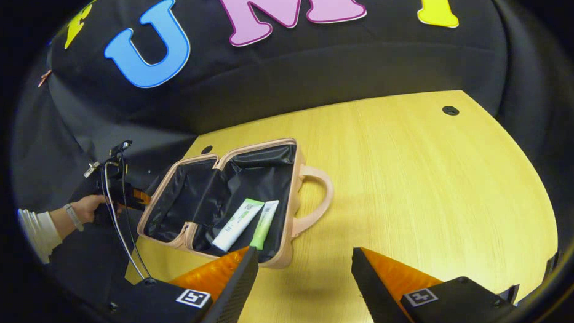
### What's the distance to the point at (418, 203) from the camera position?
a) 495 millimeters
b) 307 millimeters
b

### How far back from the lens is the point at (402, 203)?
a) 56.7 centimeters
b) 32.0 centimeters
b

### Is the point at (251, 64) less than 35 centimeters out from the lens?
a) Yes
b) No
b

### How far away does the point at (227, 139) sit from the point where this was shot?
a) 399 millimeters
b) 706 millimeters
b

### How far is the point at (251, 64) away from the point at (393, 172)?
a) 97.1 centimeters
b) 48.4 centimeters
b

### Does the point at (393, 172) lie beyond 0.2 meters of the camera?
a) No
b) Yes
b

